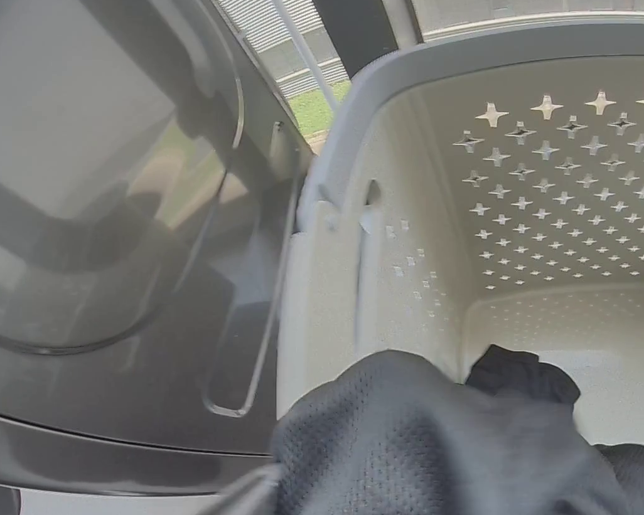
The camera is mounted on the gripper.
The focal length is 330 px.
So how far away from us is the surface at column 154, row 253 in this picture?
21.9 cm

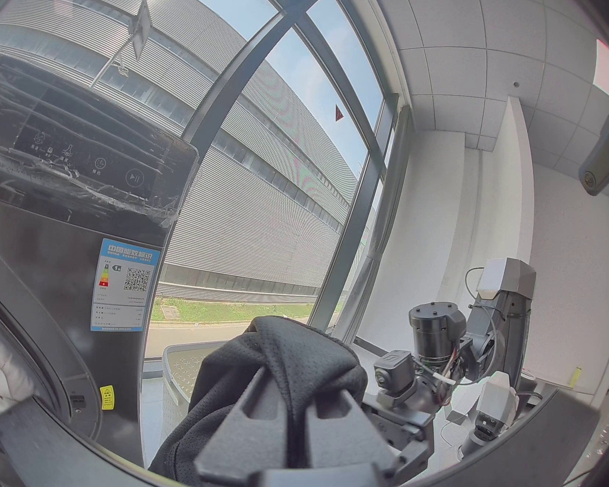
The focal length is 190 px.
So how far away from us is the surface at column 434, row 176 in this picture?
176.1 cm

